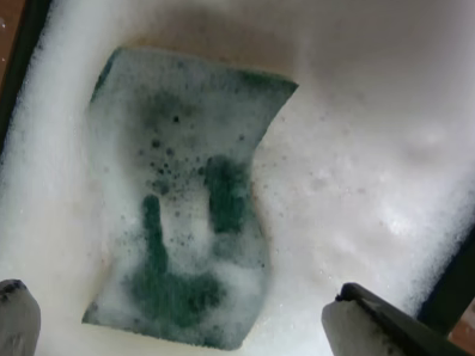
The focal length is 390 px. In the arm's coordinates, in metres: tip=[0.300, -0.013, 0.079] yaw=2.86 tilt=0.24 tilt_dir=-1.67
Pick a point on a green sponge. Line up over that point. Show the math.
Green sponge: at (184, 200)
Where the gripper would land: (186, 211)
Offset right in the picture ≈ 0.000 m
Offset up in the picture ≈ 0.005 m
Picture right, in the arm's axes = (cos(yaw), sin(yaw)) = (cos(2.86), sin(2.86)) = (-0.961, 0.278)
Picture up, in the arm's axes = (-sin(yaw), cos(yaw)) = (-0.278, -0.961)
Move = offset right · picture right + offset up · picture up = 0.000 · (-0.961, 0.278) + 0.005 · (-0.278, -0.961) = (-0.001, -0.005) m
New position = tip + move = (0.300, -0.013) + (-0.001, -0.005) = (0.299, -0.018) m
Length of the move = √((-0.001)² + (-0.005)²) = 0.005 m
Lined up already (within 0.02 m)? 0.005 < 0.02, so yes
